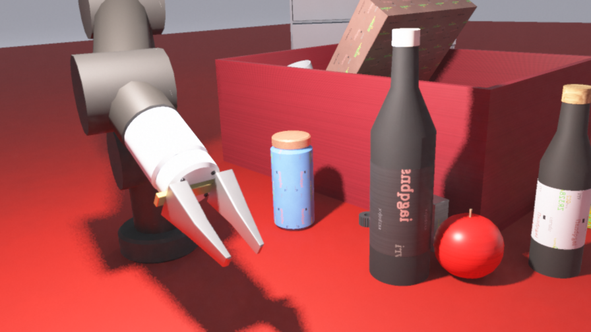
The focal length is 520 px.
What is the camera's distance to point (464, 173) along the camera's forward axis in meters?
0.709

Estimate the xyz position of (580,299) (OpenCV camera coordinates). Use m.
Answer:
(0.326, 0.152, 0.595)

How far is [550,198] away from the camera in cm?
61.8

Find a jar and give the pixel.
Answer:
(293,180)

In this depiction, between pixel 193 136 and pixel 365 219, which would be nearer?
pixel 193 136

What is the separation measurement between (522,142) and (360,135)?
23.7cm

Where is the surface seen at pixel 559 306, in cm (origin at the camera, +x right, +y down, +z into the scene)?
(29.6, 15.8, 58.3)

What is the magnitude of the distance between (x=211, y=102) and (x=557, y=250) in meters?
1.339

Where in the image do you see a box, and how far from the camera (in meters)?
(385,16), 0.837 meters

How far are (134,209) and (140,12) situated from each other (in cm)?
26.2

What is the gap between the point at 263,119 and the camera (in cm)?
100.4

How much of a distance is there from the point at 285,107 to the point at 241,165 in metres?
0.206

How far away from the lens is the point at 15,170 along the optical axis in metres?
1.126

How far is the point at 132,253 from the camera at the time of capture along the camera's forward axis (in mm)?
708

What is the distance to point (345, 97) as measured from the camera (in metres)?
0.834

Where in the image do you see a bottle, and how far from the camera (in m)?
(402, 172), 0.589 m

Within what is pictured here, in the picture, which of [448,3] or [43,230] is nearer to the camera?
[43,230]

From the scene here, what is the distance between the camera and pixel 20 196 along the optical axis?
38.40 inches

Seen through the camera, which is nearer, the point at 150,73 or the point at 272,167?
the point at 150,73

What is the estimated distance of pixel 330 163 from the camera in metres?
0.897
